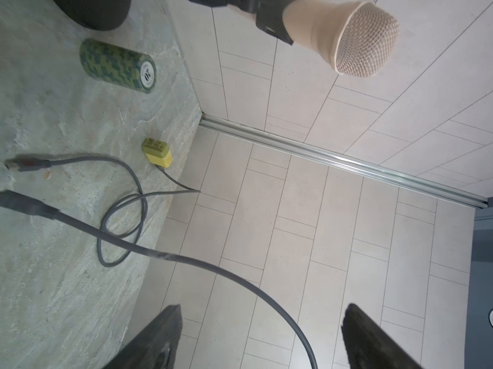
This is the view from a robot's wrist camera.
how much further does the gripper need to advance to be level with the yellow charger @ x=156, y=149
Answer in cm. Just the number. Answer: 29.9
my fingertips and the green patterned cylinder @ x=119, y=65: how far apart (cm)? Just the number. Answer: 27.0
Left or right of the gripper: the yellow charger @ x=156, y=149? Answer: left
